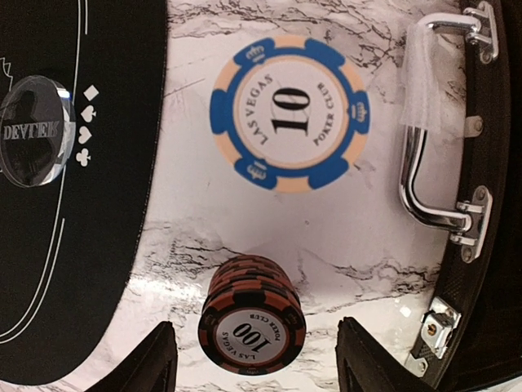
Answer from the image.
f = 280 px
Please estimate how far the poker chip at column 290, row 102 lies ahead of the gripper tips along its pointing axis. Approx. 0.8 cm.
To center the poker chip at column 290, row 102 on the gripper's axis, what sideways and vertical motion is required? Right by 0.8 cm and up by 7.9 cm.
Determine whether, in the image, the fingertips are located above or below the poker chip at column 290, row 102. Below.
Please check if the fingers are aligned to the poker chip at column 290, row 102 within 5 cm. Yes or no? No
